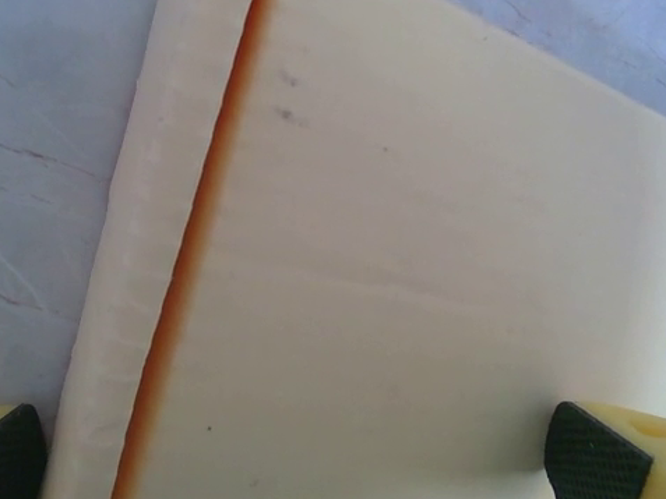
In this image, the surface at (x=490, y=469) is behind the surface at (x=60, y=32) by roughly 2 inches.
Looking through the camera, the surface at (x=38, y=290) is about 3 inches away.
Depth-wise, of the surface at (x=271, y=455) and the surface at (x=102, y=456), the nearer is the surface at (x=102, y=456).
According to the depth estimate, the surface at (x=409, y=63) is 4 inches from the camera.
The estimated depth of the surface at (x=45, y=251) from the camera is 3 inches.
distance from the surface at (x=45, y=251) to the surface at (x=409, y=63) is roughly 3 inches
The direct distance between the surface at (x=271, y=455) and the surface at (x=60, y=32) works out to 3 inches.
